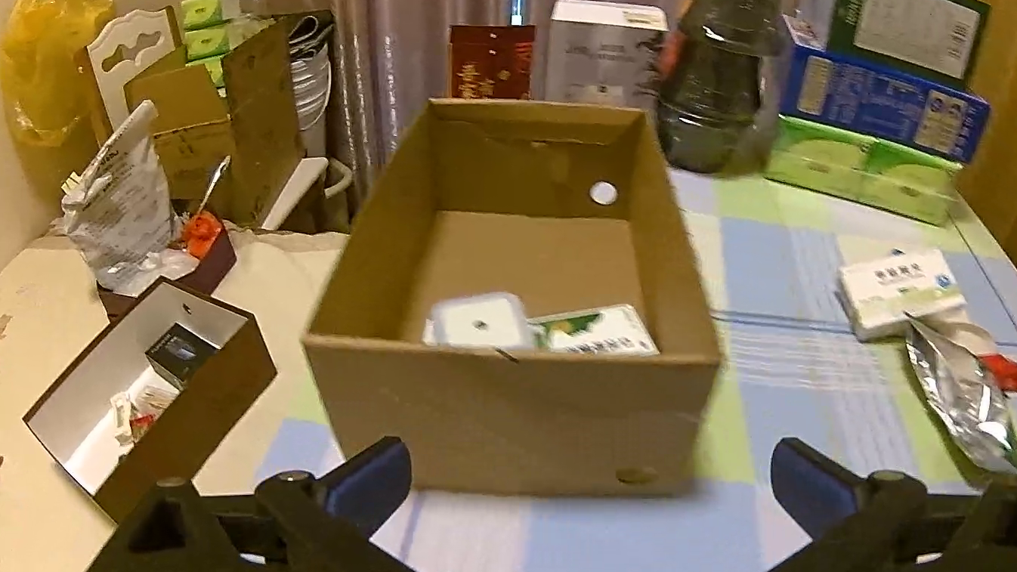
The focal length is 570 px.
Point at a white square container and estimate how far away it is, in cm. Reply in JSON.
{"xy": [477, 321], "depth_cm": 37.7}
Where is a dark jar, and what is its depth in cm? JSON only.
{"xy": [717, 75], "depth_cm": 61.7}
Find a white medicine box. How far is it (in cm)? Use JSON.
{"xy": [902, 289], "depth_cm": 48.8}
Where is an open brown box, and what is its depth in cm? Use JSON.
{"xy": [150, 385], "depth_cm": 66.4}
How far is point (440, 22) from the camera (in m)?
1.507
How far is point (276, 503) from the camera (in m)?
0.080
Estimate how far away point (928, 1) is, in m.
0.510
